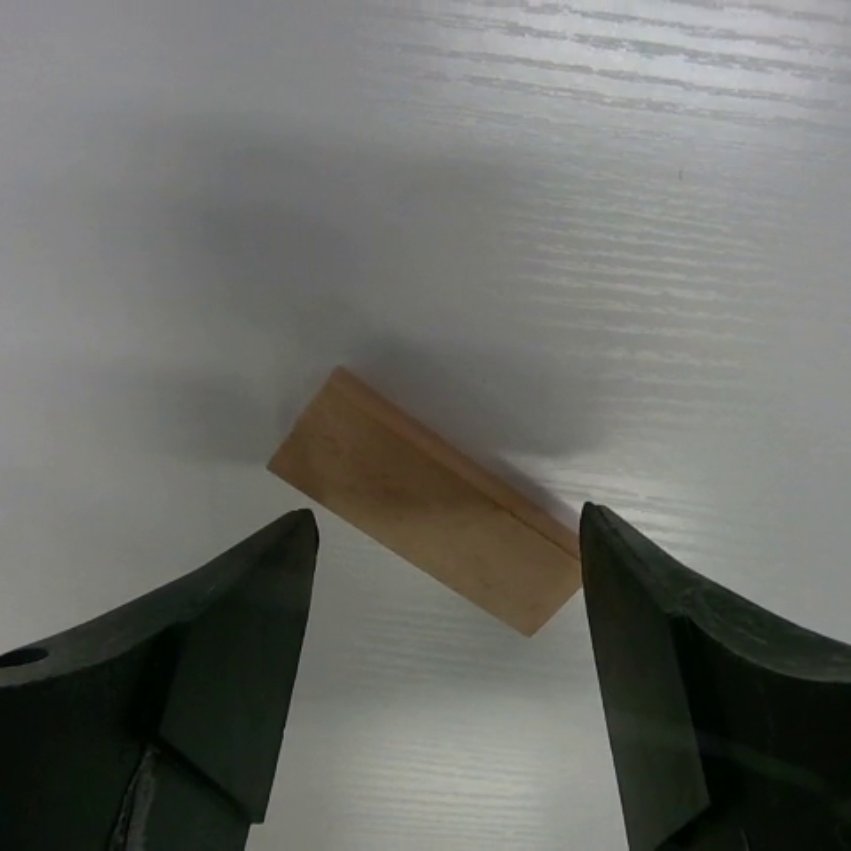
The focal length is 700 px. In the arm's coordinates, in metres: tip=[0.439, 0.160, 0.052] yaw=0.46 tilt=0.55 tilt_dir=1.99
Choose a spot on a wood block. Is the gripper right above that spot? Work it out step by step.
Wood block: at (359, 456)
Going straight down, the gripper lands at: (447, 505)
Offset right in the image ≈ -0.019 m
Offset up in the image ≈ 0.013 m
Image right, in the arm's axes = (cos(yaw), sin(yaw)) = (cos(0.46), sin(0.46)) = (0.896, 0.444)
Image up, in the arm's axes = (-sin(yaw), cos(yaw)) = (-0.444, 0.896)
Move = offset right × image right + offset up × image up = -0.019 × (0.896, 0.444) + 0.013 × (-0.444, 0.896) = (-0.023, 0.003) m
Goal = tip + move = (0.439, 0.160) + (-0.023, 0.003) = (0.416, 0.163) m
Length of the move = √((-0.023)² + 0.003²) = 0.023 m
Lined up (within 0.02 m)? 0.023 ≥ 0.02, so no
